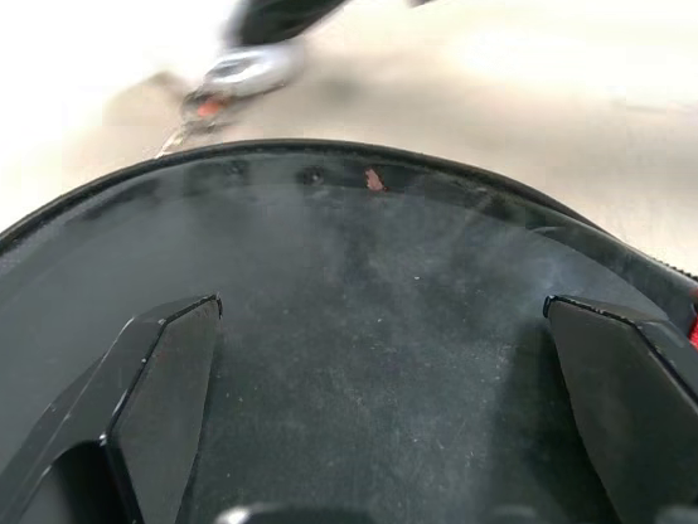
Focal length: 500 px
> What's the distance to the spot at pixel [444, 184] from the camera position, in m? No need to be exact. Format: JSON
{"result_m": 0.15}
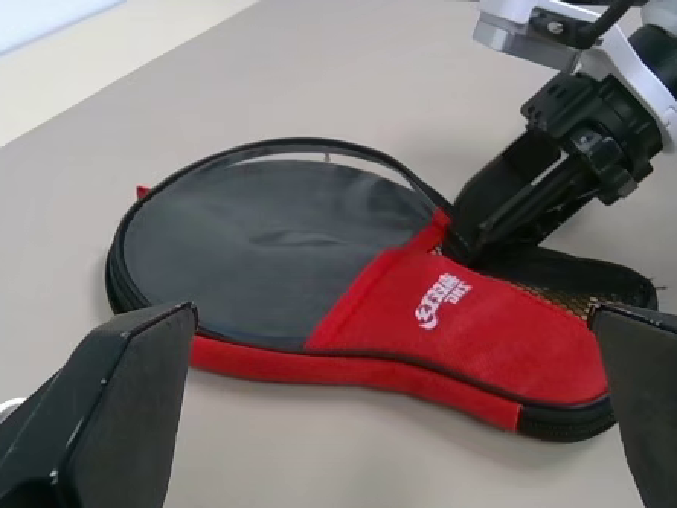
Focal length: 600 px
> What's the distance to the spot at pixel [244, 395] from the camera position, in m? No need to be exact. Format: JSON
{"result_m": 0.25}
